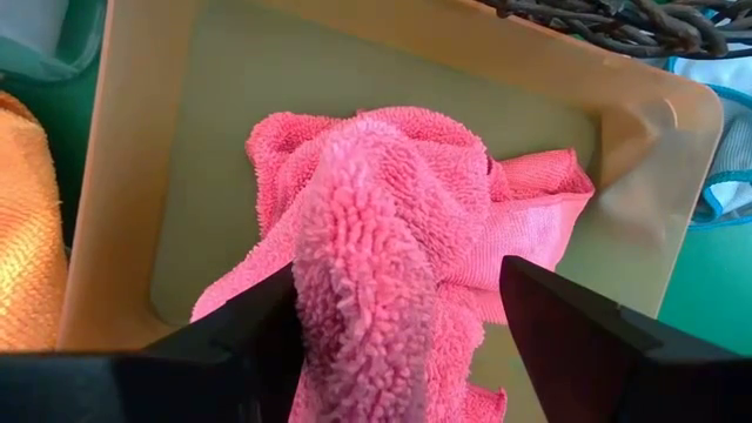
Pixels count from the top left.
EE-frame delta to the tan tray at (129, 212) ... left: 11.2 cm, up: 0.1 cm, forward: 4.9 cm
